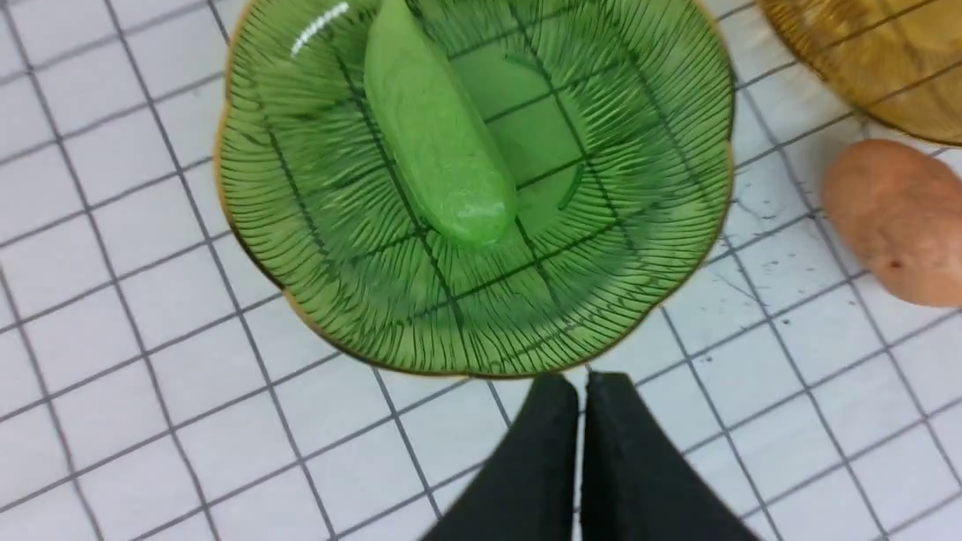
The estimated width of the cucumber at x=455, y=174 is 4 cm.
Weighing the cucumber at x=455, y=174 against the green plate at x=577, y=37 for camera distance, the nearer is the cucumber.
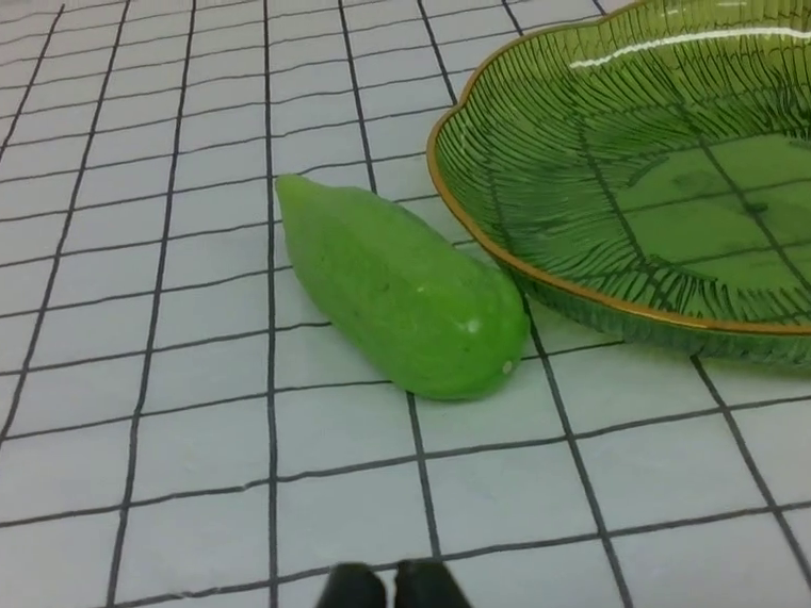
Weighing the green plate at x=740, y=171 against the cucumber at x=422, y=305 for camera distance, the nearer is the cucumber.
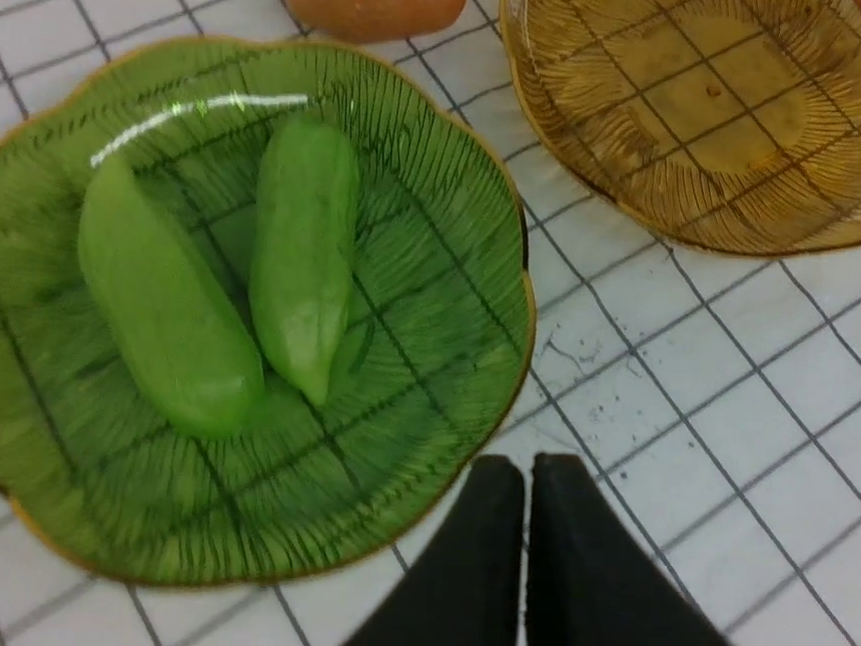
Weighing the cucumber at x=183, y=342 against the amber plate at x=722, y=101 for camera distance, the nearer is the cucumber.
